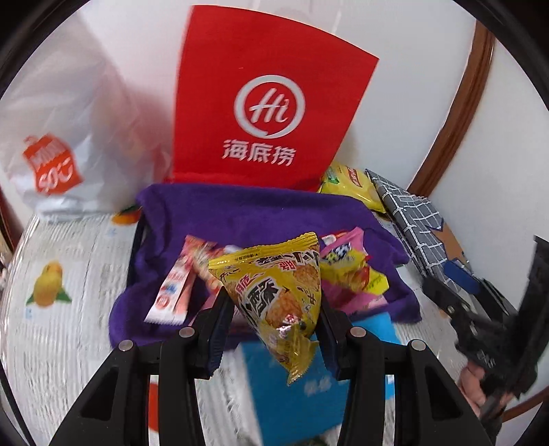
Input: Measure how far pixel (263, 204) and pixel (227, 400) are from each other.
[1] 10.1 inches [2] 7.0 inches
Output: [1] 10.1 inches
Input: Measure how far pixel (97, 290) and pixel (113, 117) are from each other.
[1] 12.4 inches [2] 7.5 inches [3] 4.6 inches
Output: [2] 7.5 inches
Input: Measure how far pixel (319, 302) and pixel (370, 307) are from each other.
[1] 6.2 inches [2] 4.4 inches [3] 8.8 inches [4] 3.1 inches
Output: [1] 6.2 inches
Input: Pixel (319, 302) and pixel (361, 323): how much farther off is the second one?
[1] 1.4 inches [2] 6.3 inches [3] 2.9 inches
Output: [3] 2.9 inches
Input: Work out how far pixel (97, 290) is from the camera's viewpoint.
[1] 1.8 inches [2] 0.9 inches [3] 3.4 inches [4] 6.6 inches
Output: [4] 6.6 inches
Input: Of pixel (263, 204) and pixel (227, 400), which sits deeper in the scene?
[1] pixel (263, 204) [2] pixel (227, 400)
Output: [1] pixel (263, 204)
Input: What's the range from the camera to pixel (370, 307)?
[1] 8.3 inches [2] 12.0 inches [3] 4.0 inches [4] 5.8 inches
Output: [1] 8.3 inches
